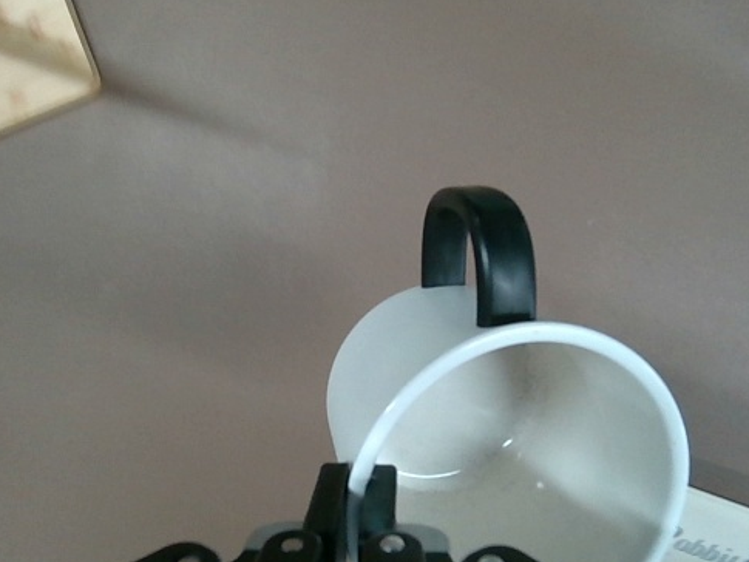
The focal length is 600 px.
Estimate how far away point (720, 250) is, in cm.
44.7
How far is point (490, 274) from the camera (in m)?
0.15
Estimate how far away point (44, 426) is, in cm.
48.6
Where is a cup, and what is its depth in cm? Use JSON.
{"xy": [532, 434], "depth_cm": 22.1}
